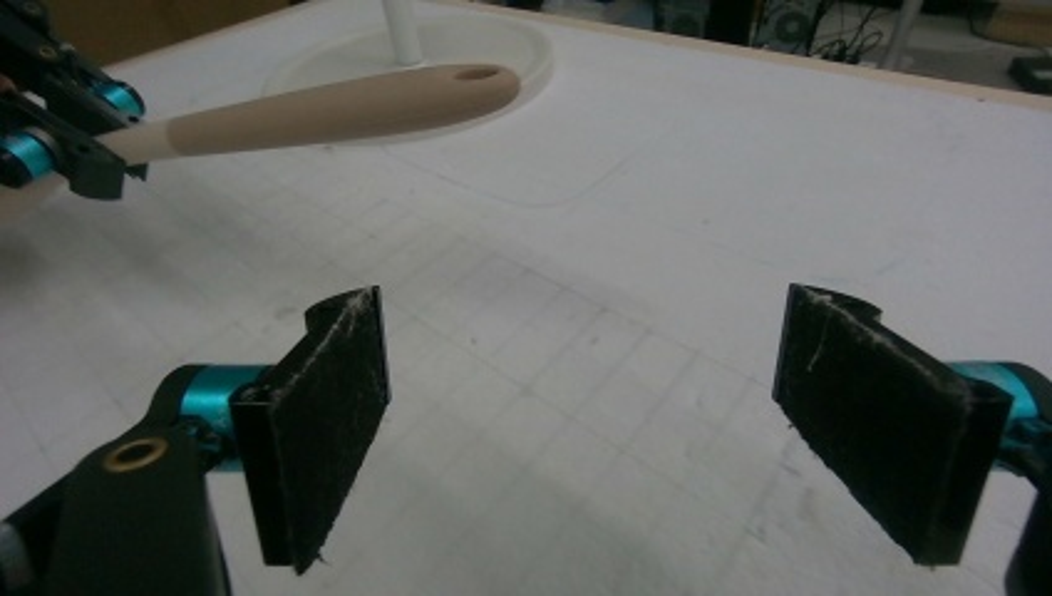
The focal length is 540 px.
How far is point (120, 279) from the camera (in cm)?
25.1
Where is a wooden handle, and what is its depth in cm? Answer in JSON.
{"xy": [261, 130], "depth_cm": 16.3}
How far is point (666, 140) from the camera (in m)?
0.301
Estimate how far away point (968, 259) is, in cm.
21.2
